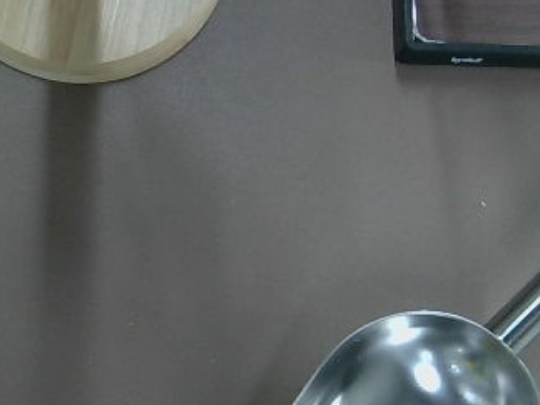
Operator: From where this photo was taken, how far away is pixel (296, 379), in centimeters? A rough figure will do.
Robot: About 36 centimeters.
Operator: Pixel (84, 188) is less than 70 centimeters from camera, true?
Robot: Yes
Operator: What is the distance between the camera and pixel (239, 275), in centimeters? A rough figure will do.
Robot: Depth: 37 centimeters.
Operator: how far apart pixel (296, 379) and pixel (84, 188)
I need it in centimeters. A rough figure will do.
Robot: Best guess: 14 centimeters.
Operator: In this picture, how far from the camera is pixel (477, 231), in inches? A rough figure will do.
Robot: Around 16 inches.
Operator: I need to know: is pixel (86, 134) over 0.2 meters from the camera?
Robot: Yes
